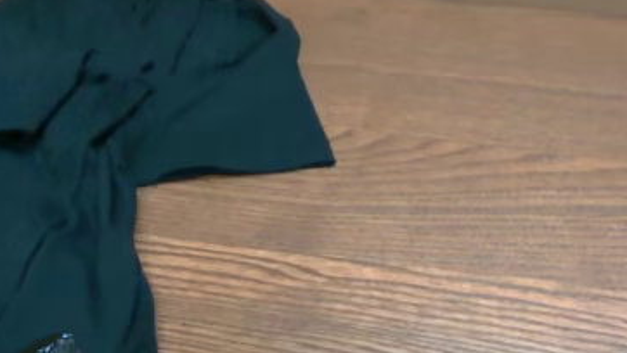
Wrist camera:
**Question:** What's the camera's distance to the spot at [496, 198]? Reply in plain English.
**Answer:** The camera is 13.9 in from the spot at [496, 198].

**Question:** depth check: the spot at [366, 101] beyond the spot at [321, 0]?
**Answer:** No

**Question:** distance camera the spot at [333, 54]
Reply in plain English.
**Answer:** Its depth is about 19.3 in.

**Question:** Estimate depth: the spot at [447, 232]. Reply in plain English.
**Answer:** Looks like 13.0 in.

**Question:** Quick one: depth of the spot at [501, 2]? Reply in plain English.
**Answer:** 22.7 in from the camera.

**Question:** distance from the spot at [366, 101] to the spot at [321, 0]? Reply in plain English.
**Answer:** The distance is about 7.3 in.

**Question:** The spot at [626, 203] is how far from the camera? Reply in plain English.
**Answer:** Roughly 13.8 in.

